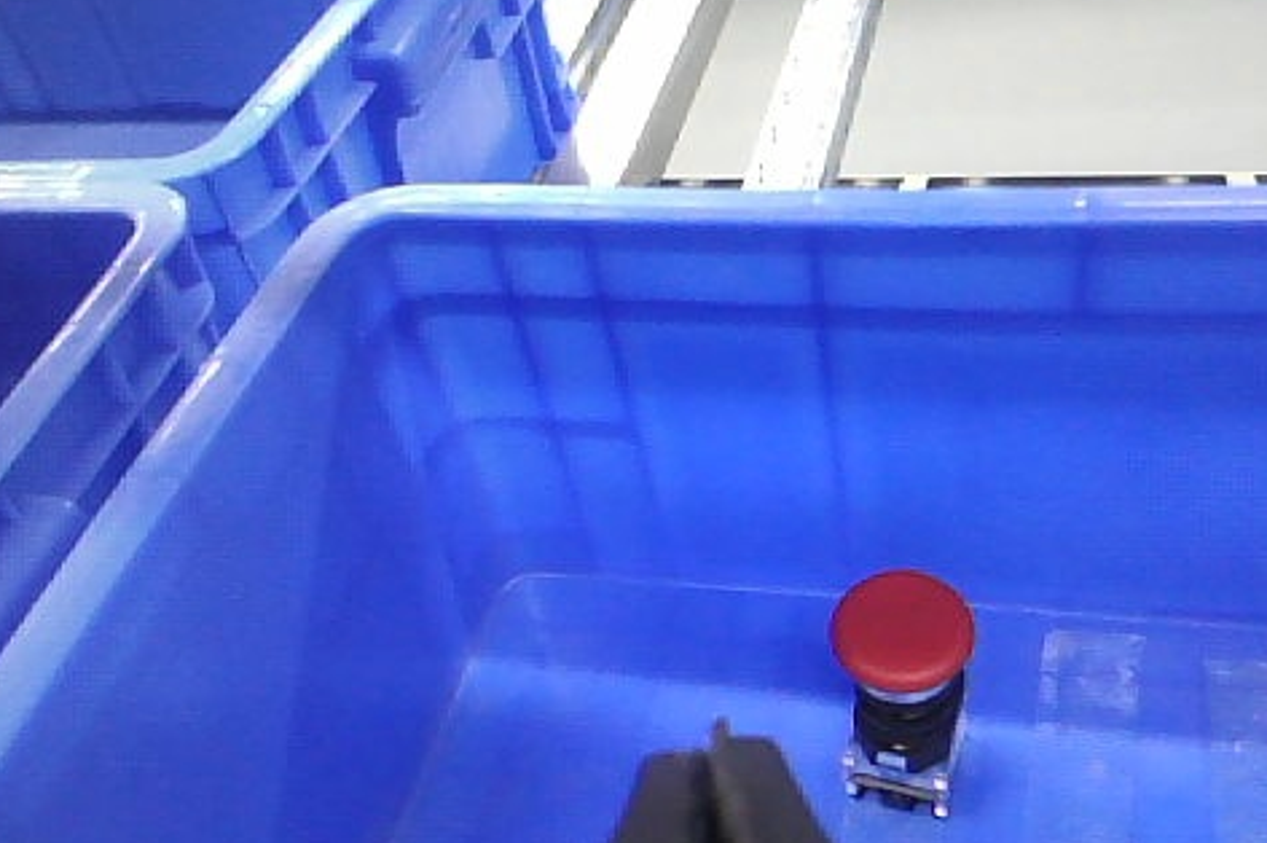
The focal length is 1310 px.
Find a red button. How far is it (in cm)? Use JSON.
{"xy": [900, 624], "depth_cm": 35.2}
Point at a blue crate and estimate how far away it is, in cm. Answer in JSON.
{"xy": [519, 500], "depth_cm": 44.8}
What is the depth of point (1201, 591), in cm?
41.0
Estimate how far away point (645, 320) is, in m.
0.378
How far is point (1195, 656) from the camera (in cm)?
41.3
